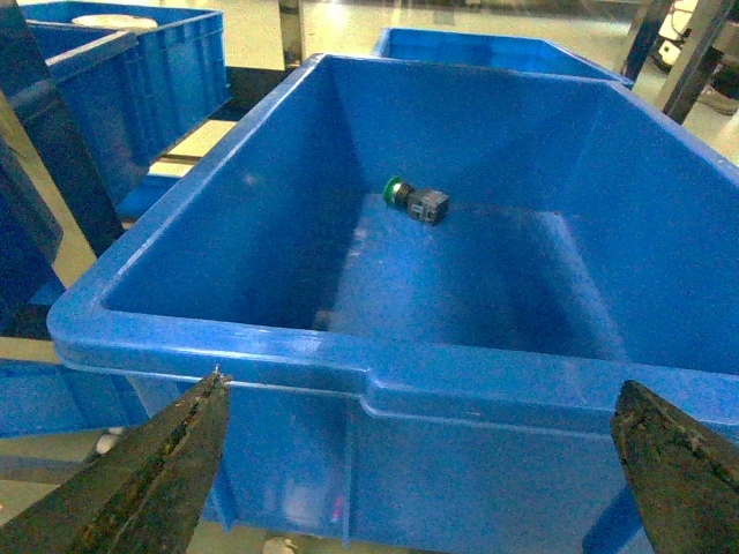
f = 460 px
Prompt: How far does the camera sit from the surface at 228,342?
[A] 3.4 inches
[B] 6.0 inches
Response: [B]

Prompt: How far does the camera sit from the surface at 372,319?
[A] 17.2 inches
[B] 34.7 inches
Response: [A]

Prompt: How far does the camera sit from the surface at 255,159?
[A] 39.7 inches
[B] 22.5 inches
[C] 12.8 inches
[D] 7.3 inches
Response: [C]

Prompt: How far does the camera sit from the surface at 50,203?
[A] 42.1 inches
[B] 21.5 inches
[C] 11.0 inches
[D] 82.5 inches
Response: [C]

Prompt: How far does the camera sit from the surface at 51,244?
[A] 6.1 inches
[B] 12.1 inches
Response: [B]

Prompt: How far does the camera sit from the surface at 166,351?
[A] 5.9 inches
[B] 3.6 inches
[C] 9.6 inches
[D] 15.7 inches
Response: [A]

